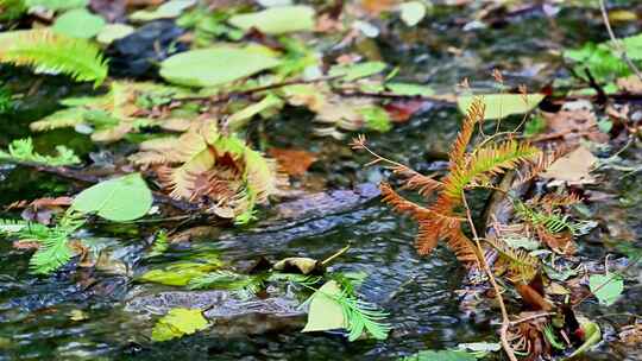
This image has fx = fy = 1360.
**Which of these is closer to the viewer: the orange fern frond at column 466, row 132 or the fallen leaf at column 573, row 168?**
That's the orange fern frond.

**Measure longest side of the fern frond at column 488, row 165.**
That's around 80 millimetres.

**I'd like the real length of the wet rock at column 227, row 310, please.**
Probably 150 millimetres.

